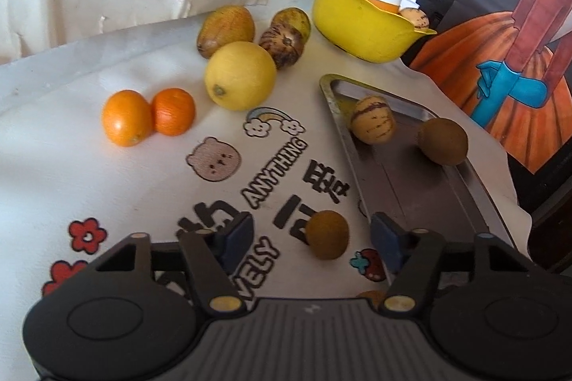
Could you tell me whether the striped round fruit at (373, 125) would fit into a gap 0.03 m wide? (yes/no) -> No.
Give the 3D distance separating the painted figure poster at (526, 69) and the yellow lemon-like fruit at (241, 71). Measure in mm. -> It comes to 832 mm.
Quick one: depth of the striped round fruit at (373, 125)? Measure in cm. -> The depth is 26.5 cm.
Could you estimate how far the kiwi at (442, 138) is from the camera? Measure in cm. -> It's roughly 30.8 cm from the lens.
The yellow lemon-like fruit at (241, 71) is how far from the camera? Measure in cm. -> That's 20.6 cm.
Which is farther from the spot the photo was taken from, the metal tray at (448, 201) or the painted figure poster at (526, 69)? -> The painted figure poster lies farther out.
